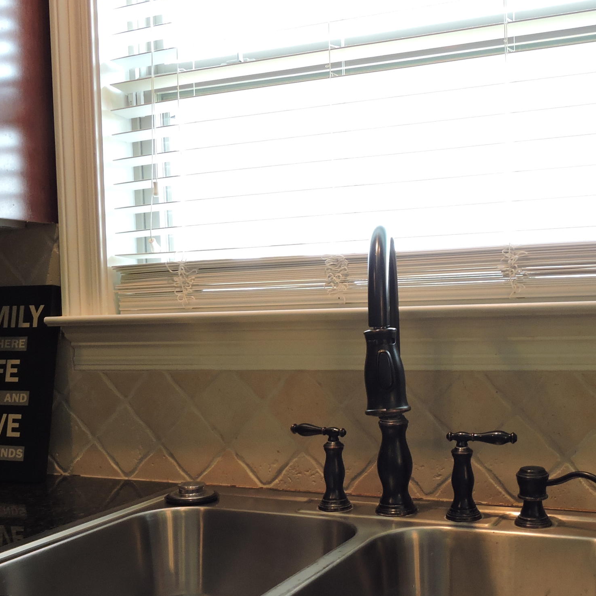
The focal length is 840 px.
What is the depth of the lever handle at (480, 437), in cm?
116.5
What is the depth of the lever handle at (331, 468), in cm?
127.5
